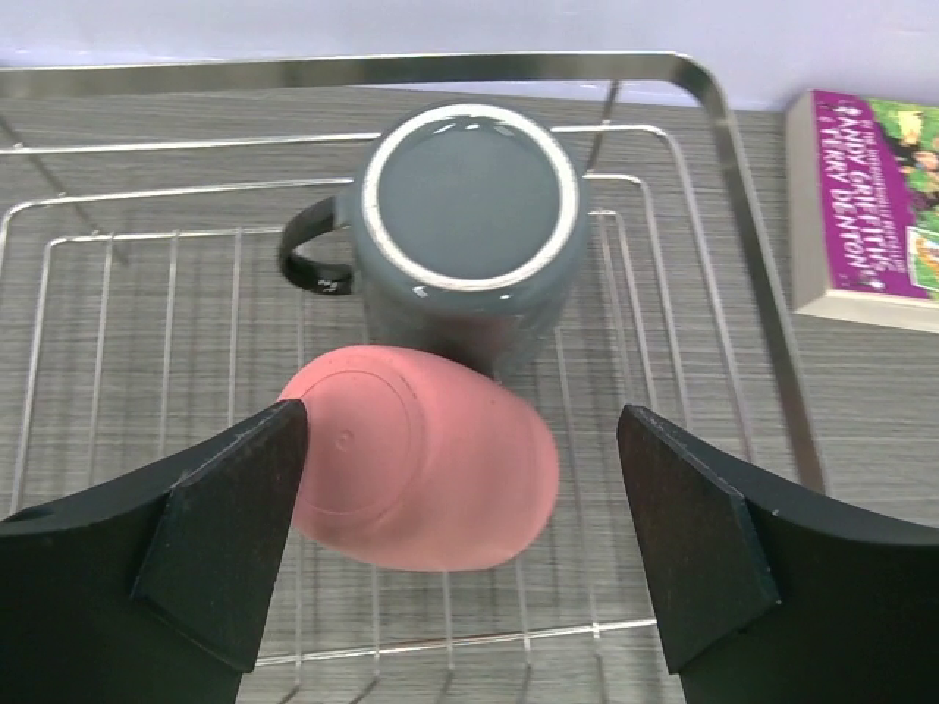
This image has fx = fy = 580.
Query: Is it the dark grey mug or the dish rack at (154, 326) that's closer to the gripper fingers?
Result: dark grey mug
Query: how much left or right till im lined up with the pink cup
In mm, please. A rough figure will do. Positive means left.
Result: +8
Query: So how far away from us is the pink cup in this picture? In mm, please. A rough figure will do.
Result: 158
